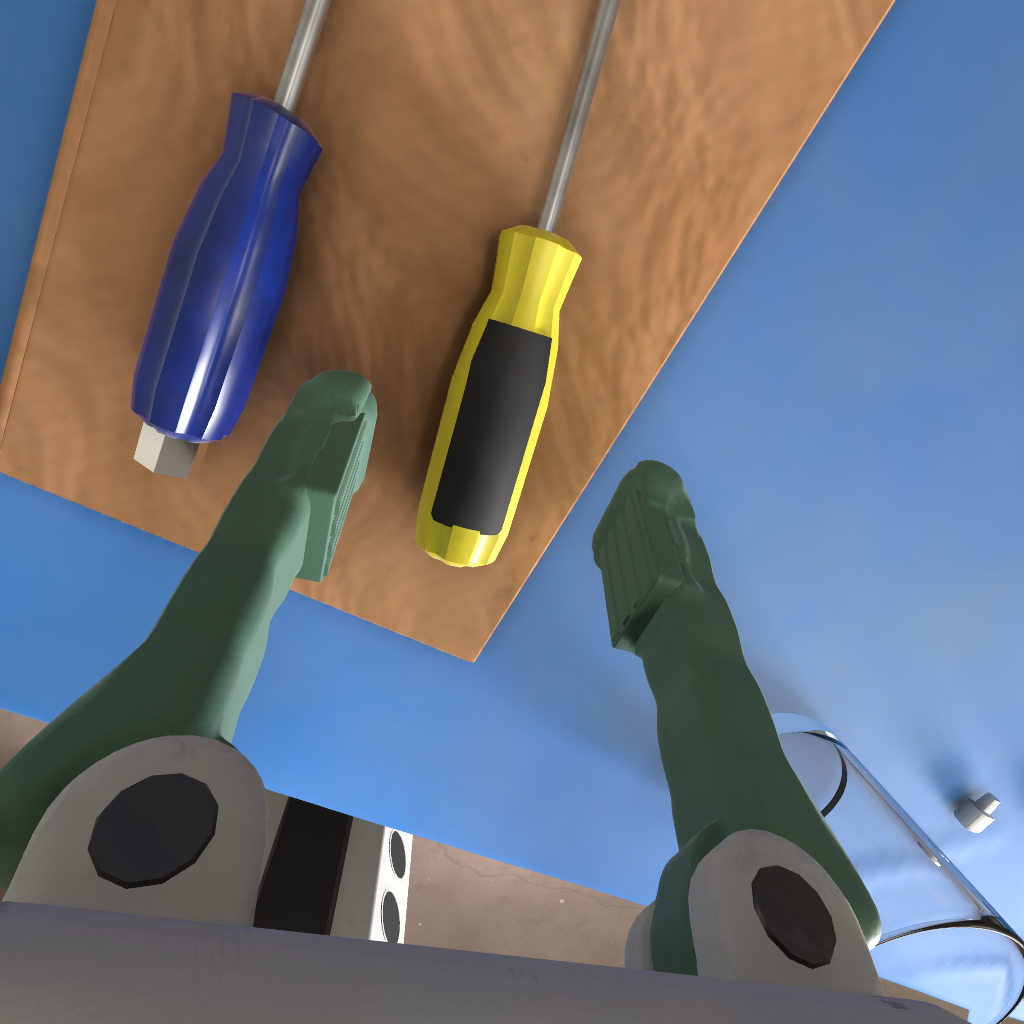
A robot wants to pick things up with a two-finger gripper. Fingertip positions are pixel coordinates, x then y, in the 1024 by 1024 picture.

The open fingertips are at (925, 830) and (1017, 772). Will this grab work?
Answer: Yes

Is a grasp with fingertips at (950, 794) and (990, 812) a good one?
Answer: Yes

